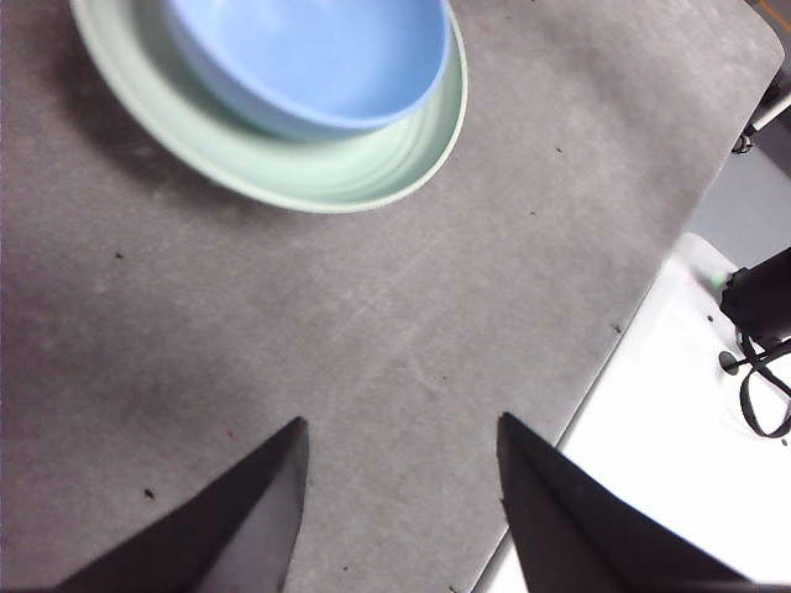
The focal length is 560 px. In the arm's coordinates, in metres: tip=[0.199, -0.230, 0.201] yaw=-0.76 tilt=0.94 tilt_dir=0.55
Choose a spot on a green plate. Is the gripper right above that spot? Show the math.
Green plate: at (363, 172)
Spot straight below the gripper: (284, 541)
Offset right in the picture ≈ 0.025 m
Offset up in the picture ≈ 0.215 m
Picture right, in the arm's axes = (cos(yaw), sin(yaw)) = (cos(-0.76), sin(-0.76)) = (0.725, -0.689)
Picture up, in the arm's axes = (-sin(yaw), cos(yaw)) = (0.689, 0.725)
Move = offset right × picture right + offset up × picture up = 0.025 × (0.725, -0.689) + 0.215 × (0.689, 0.725) = (0.166, 0.139) m
Goal = tip + move = (0.199, -0.230) + (0.166, 0.139) = (0.365, -0.091) m
Length of the move = √(0.166² + 0.139²) = 0.217 m
Lined up (within 0.02 m)? 0.217 ≥ 0.02, so no
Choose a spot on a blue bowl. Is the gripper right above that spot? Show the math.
Blue bowl: at (309, 68)
Spot straight below the gripper: (284, 541)
Offset right in the picture ≈ -0.019 m (measured parallel to the ground, though from here the point appears right of the landing spot)
Offset up in the picture ≈ 0.270 m
Picture right, in the arm's axes = (cos(yaw), sin(yaw)) = (cos(-0.76), sin(-0.76)) = (0.725, -0.689)
Picture up, in the arm's axes = (-sin(yaw), cos(yaw)) = (0.689, 0.725)
Move = offset right × picture right + offset up × picture up = -0.019 × (0.725, -0.689) + 0.270 × (0.689, 0.725) = (0.172, 0.209) m
Goal = tip + move = (0.199, -0.230) + (0.172, 0.209) = (0.371, -0.021) m
Length of the move = √(0.172² + 0.209²) = 0.271 m
Lined up (within 0.02 m)? 0.271 ≥ 0.02, so no
